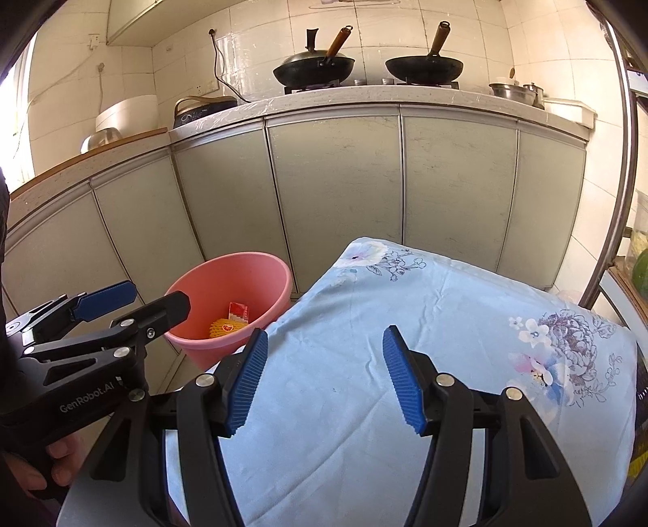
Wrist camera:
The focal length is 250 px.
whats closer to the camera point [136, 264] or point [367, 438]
point [367, 438]

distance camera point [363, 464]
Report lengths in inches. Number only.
6.2

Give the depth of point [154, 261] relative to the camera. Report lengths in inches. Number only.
26.8

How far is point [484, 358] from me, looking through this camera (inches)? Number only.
8.6

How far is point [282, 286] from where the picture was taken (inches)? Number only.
16.2

